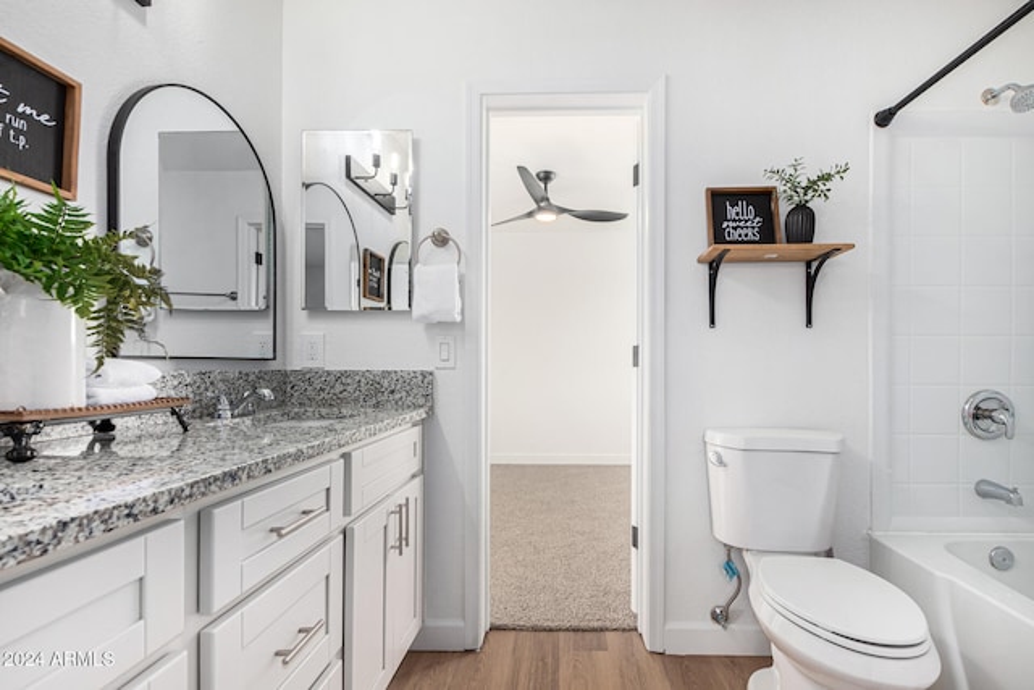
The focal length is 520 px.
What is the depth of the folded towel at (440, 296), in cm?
183.9
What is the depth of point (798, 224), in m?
1.75
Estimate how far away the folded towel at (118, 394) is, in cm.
105.3
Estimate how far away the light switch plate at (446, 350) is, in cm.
191.5
